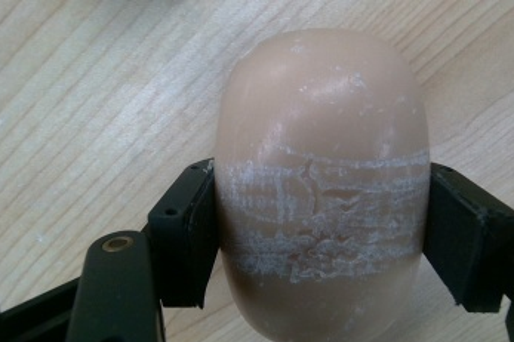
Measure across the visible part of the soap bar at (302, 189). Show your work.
True span: about 4.8 cm
Endpoints: (217, 189), (427, 189)
Span in pixels = 427 - 217 = 210 px
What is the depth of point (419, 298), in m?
0.127
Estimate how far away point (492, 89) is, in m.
0.109
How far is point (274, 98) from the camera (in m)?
0.065
